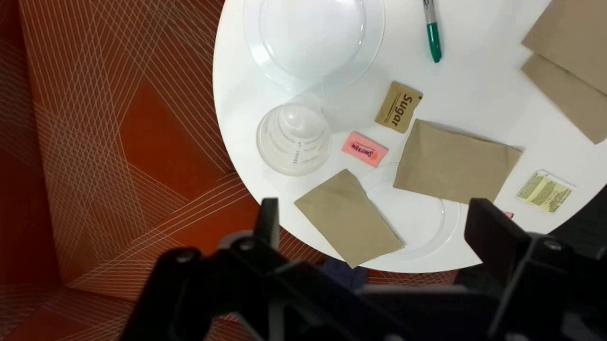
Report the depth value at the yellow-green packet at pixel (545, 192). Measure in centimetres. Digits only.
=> 52.4
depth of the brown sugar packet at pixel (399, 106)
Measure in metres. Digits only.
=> 0.494
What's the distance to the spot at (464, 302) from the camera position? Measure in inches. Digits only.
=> 3.6
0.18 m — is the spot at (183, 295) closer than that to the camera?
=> yep
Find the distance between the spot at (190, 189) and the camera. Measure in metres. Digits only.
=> 0.897
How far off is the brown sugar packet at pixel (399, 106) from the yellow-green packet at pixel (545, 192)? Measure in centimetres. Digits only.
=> 26.1
